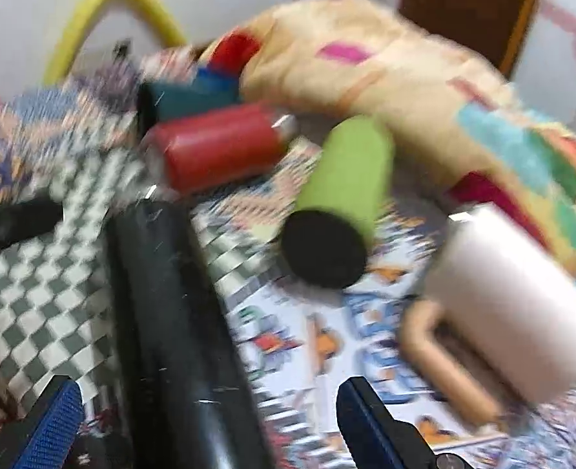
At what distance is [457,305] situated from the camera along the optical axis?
0.800ft

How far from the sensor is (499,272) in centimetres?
22.6

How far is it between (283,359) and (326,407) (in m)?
0.039

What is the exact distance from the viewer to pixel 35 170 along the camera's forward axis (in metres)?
0.290

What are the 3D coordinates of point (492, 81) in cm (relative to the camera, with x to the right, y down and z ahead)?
(54.2, -39.9, 88.2)

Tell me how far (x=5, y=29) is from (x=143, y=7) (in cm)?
49.0

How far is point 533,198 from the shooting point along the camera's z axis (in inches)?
19.51

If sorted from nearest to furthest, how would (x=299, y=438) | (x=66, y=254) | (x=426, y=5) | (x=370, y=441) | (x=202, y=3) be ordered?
(x=370, y=441)
(x=299, y=438)
(x=66, y=254)
(x=202, y=3)
(x=426, y=5)

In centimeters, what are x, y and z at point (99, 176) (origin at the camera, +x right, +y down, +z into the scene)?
(-16.2, -5.4, 31.9)

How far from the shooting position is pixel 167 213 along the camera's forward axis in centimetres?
20.9

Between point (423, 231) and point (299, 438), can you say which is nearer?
point (299, 438)

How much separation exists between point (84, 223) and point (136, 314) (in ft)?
0.456

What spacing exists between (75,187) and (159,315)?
0.629 ft

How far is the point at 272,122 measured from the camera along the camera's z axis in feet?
1.081

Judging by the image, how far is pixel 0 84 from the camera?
3.098ft

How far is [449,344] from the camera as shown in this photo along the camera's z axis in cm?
26.7

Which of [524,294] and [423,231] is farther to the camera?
[423,231]

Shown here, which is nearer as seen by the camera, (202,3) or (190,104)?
(190,104)

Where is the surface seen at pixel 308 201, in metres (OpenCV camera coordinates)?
(0.013, -0.021, 0.252)

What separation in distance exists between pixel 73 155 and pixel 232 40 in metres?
0.554

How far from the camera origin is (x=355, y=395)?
0.102 m

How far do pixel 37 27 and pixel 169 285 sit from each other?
48.34 inches

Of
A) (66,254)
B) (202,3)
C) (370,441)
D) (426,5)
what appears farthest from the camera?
(426,5)
